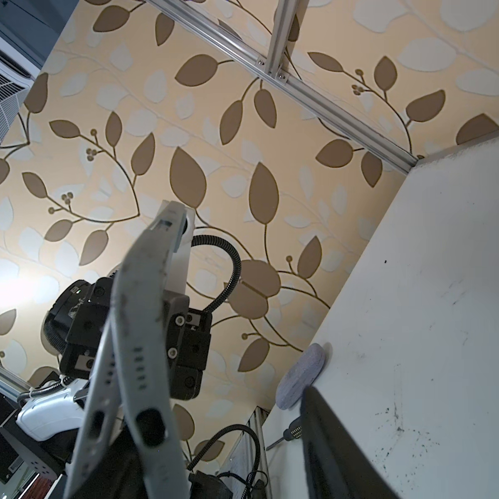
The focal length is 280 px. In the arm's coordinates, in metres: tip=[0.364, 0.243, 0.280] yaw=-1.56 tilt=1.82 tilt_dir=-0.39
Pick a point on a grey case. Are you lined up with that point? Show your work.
Grey case: pixel (142, 302)
Going straight down, the gripper lands: right of the image
Gap right in the image ≈ 0.019 m, after correcting for the viewing angle (in raw pixels, the point is left of the landing spot)
Gap up in the image ≈ -0.025 m
Image right, in the arm's axes = (cos(yaw), sin(yaw)) = (cos(-1.56), sin(-1.56)) = (0.011, -1.000)
Image up, in the arm's axes = (-sin(yaw), cos(yaw)) = (1.000, 0.011)
Move = gap right × image right + gap up × image up = 0.019 × (0.011, -1.000) + (-0.025) × (1.000, 0.011) = (-0.025, -0.019) m
New position = tip + move = (0.364, 0.243) + (-0.025, -0.019) = (0.339, 0.224) m
Distance to move = √((-0.025)² + (-0.019)²) = 0.031 m
Lined up (within 0.02 m)? 0.031 ≥ 0.02, so no
